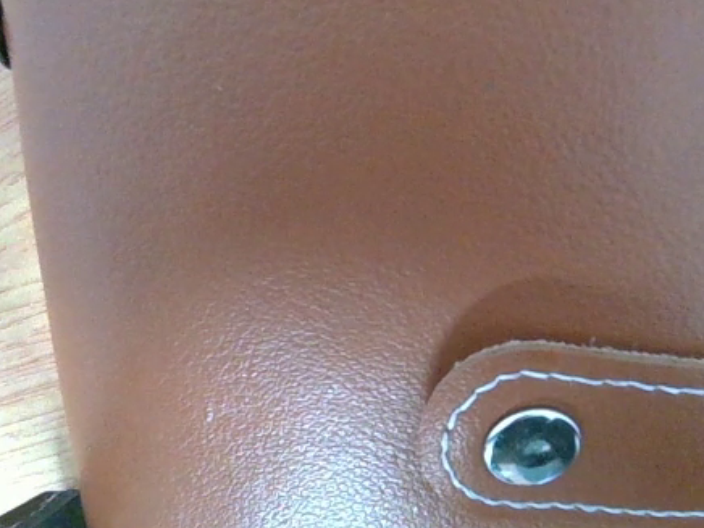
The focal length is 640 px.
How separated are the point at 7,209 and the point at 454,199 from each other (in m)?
0.058

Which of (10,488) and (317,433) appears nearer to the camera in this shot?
(317,433)

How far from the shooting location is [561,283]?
0.063 m

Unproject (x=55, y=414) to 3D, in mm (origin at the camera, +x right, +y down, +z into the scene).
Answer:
(-43, 22, 93)

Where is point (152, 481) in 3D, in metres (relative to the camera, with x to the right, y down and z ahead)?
(-0.024, 0.027, 0.077)

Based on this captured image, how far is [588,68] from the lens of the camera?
0.188 feet

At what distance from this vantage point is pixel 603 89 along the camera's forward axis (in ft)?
0.189

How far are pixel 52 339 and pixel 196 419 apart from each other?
0.92 inches

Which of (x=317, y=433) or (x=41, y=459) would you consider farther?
(x=41, y=459)

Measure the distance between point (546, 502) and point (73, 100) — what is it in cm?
6.6

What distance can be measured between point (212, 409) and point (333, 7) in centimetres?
4.4

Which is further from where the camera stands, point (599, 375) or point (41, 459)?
point (41, 459)

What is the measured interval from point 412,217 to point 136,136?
29 mm

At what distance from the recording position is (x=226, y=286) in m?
0.067

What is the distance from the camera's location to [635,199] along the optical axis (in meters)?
0.060

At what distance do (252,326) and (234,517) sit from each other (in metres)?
0.025

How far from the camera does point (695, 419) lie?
6.5cm

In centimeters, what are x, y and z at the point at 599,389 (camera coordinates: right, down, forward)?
(2.6, 1.3, 6.5)

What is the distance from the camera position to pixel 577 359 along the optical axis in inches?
2.52

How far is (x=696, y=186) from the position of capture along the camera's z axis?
0.060 m

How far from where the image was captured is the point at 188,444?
7.4 cm
